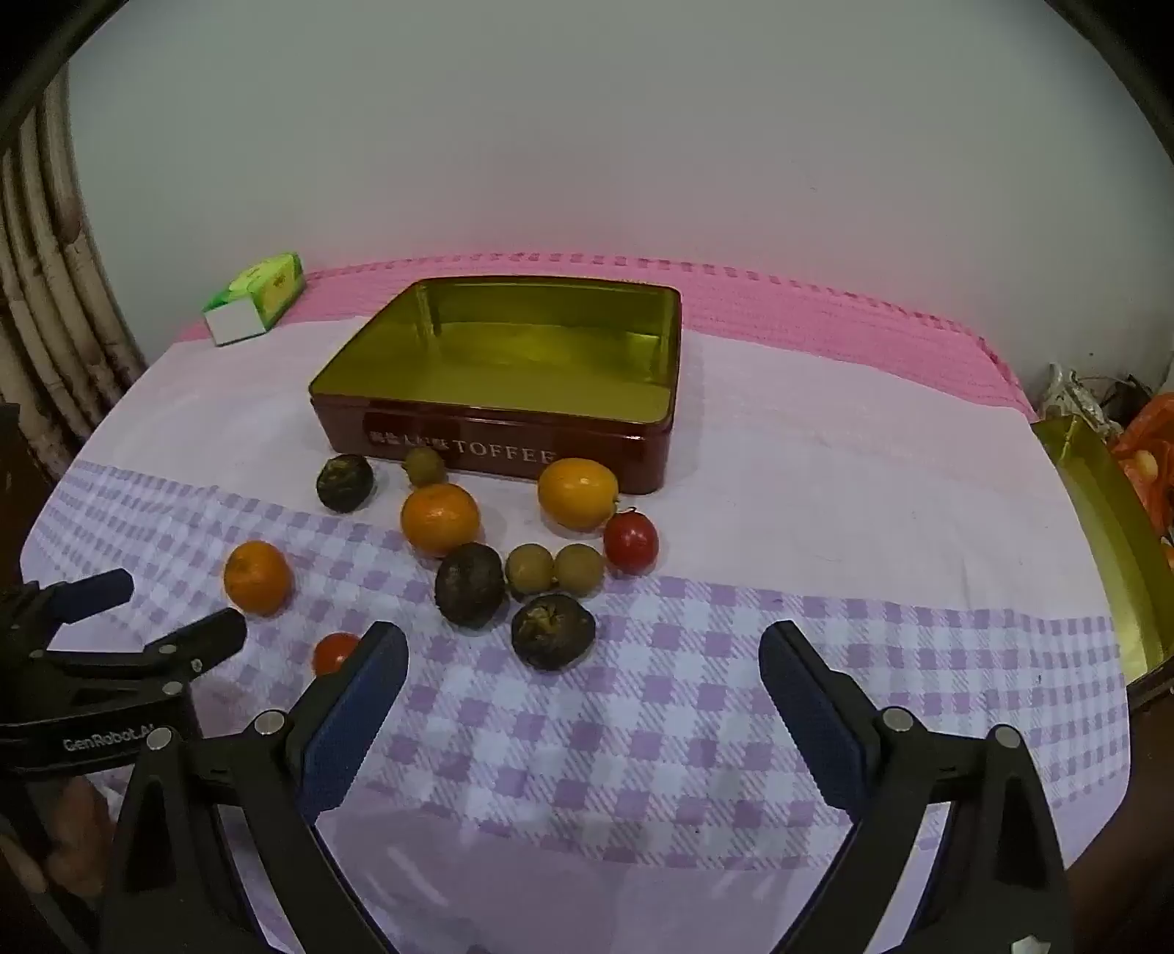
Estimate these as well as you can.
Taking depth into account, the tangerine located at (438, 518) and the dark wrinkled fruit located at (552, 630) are 7.7 cm apart.
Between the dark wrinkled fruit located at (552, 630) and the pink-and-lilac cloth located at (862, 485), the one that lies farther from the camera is the pink-and-lilac cloth.
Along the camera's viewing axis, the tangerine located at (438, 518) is 20.9 cm out.
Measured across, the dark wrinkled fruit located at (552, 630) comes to 3.6 cm.
